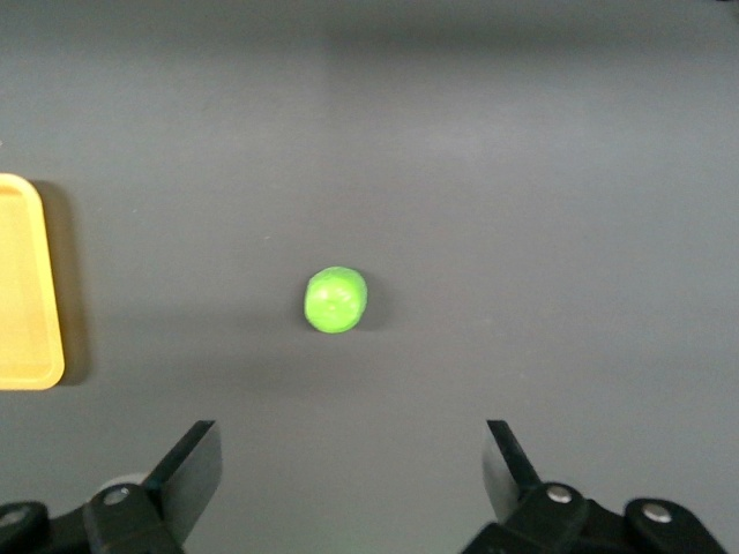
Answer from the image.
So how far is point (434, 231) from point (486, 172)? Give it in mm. It's about 92 millimeters.
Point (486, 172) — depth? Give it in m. About 0.529 meters from the camera.
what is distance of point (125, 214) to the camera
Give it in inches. Around 21.4 inches.
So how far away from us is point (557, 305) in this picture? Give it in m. Close to 0.558 meters.
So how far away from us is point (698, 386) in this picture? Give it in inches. Point (698, 386) sits about 22.7 inches away.
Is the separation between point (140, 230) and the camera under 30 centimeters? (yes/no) No
